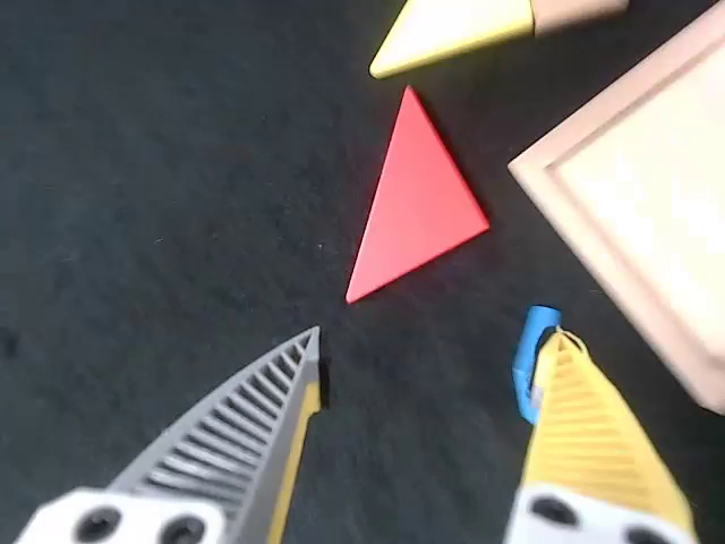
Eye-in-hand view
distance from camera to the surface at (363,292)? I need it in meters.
about 0.225 meters
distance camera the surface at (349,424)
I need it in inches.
about 9.1 inches
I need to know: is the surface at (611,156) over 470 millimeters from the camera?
no
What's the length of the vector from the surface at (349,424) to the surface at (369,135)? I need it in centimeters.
about 12.8 centimeters
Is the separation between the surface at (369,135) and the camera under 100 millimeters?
no
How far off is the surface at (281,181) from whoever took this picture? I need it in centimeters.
about 23.5 centimeters
